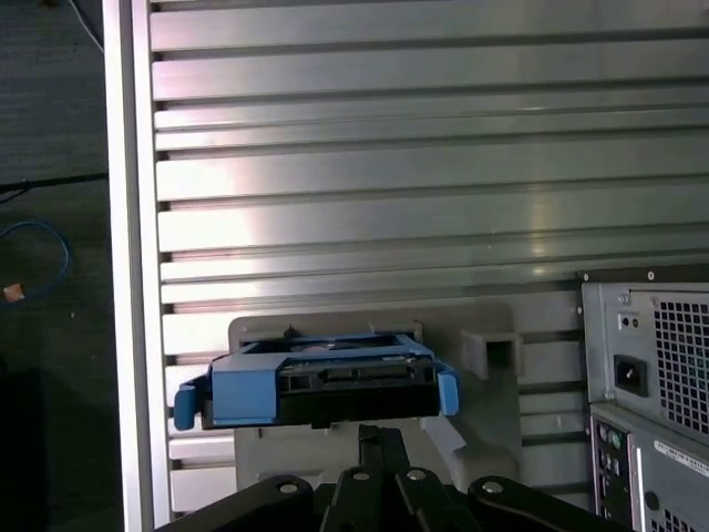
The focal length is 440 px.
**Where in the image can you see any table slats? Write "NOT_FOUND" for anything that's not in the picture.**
(387, 167)

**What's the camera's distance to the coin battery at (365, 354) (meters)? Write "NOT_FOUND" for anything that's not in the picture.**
NOT_FOUND

